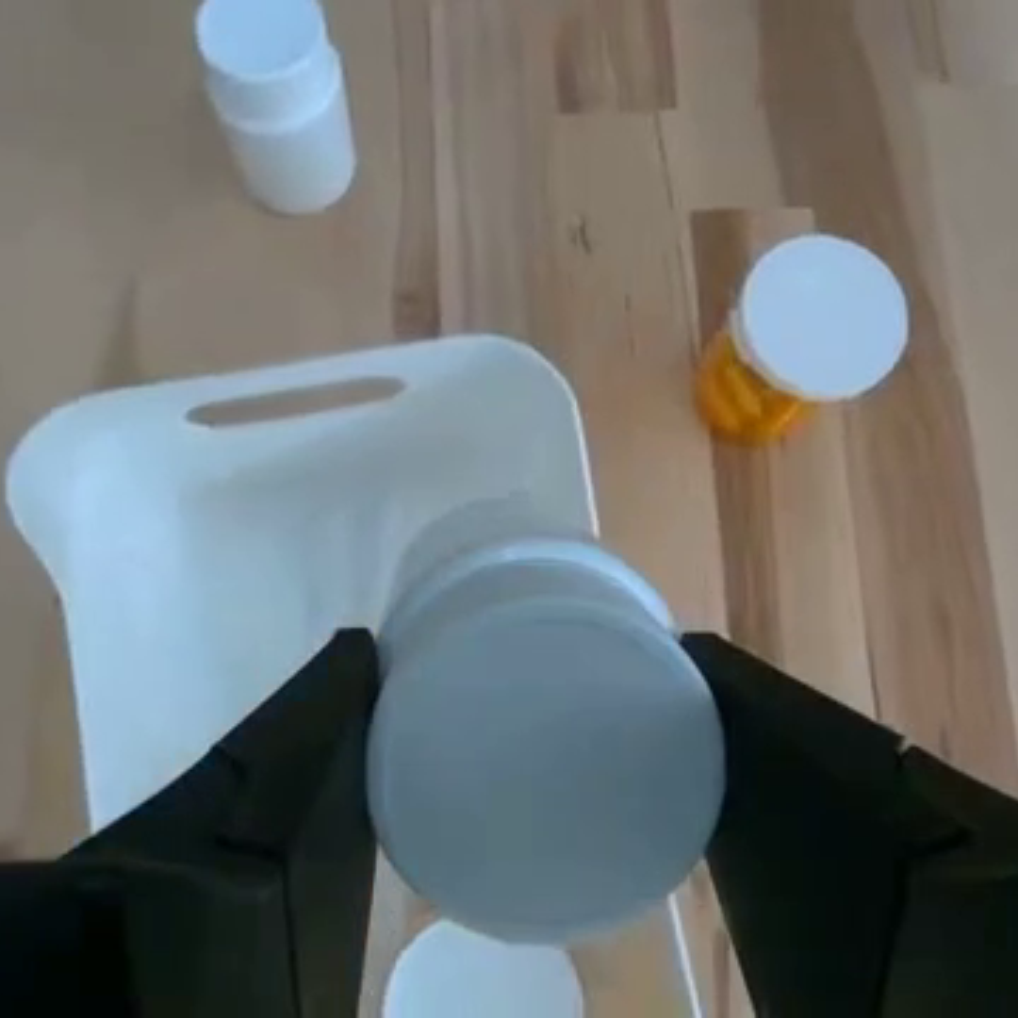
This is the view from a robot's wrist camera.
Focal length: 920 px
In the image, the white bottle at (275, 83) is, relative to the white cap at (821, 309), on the left.
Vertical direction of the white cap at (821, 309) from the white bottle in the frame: down
